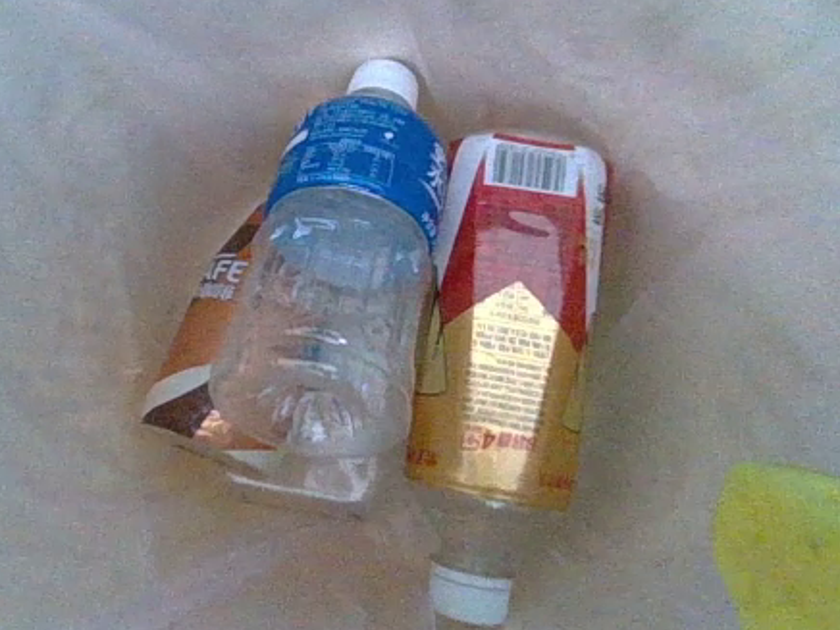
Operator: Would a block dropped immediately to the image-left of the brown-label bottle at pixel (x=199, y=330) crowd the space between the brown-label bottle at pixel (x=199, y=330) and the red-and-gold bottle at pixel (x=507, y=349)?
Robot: no
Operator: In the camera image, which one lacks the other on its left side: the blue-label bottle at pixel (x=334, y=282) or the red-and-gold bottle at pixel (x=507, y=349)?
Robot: the blue-label bottle
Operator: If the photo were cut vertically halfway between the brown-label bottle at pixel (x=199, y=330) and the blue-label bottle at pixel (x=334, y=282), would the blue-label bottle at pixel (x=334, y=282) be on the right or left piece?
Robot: right
